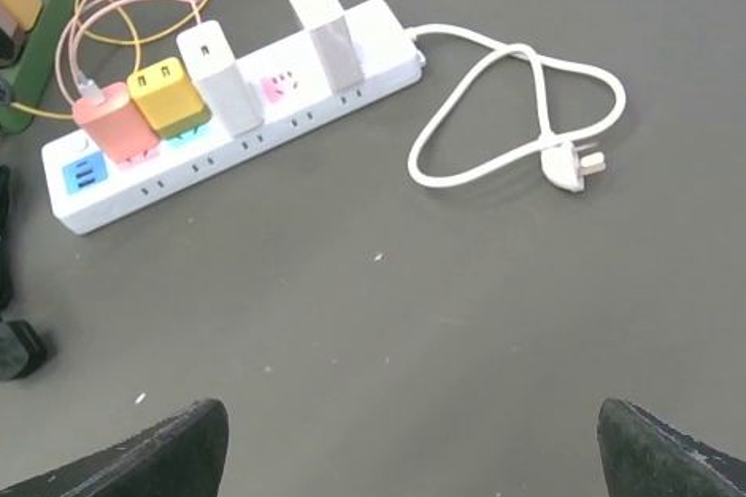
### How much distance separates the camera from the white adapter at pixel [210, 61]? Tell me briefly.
Around 418mm.

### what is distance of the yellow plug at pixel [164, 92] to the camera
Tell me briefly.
Estimated at 436mm.

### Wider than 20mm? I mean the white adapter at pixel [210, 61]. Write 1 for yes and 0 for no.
1

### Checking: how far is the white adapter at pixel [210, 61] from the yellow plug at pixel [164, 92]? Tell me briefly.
45mm or so.

